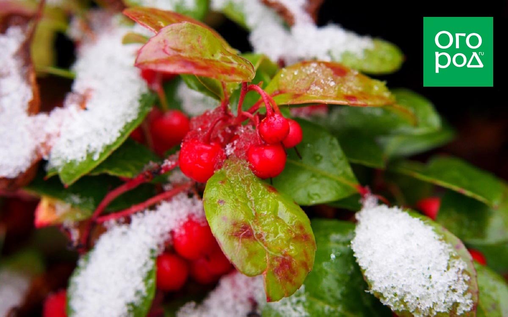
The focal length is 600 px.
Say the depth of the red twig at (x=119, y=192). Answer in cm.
Roughly 14.8 cm from the viewpoint.

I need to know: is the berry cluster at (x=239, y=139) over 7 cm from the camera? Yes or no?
yes

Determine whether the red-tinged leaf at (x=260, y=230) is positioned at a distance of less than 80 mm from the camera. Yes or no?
no

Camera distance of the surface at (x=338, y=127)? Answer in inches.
The depth is 7.0 in.

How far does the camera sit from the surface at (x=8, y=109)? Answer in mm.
It's 152 mm away.

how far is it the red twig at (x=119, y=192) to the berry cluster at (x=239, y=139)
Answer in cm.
Estimated: 3.6 cm.

